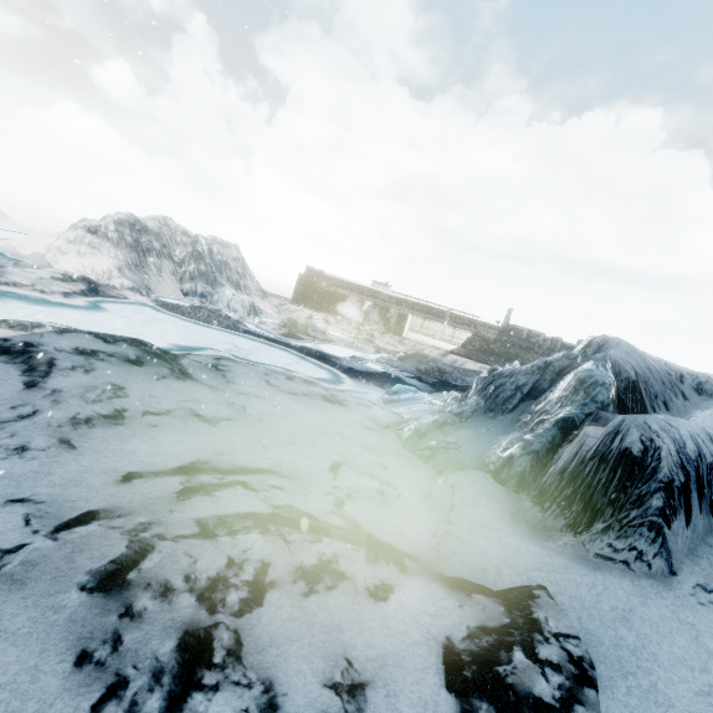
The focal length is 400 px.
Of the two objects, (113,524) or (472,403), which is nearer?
(113,524)

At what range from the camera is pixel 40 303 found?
1775 centimetres

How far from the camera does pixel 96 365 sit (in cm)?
1050

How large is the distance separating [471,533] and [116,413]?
7.83m

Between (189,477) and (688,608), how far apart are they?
777cm

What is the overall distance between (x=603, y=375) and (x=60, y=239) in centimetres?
3280

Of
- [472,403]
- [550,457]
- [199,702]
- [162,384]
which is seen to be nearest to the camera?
[199,702]

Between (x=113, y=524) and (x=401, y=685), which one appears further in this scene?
(x=113, y=524)

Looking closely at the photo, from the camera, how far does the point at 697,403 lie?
12233 mm

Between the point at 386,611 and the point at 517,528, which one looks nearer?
the point at 386,611

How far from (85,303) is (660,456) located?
23.3m

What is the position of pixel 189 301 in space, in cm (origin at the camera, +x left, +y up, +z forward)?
(1300, 426, 3105)

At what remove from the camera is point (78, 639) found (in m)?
3.66

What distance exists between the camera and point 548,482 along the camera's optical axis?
28.4 ft

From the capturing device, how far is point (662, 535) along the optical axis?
622cm

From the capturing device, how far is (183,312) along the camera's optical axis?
956 inches

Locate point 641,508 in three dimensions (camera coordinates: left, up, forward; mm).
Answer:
(-4803, -2572, 6636)

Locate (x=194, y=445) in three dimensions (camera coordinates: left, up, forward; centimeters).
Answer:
(349, -192, 851)

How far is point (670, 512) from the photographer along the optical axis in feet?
21.2

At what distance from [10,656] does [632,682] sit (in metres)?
6.41

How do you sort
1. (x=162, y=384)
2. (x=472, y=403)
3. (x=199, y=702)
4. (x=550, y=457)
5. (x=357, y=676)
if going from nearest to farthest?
1. (x=199, y=702)
2. (x=357, y=676)
3. (x=550, y=457)
4. (x=162, y=384)
5. (x=472, y=403)

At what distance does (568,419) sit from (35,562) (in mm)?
10025

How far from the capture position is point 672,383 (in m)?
12.3
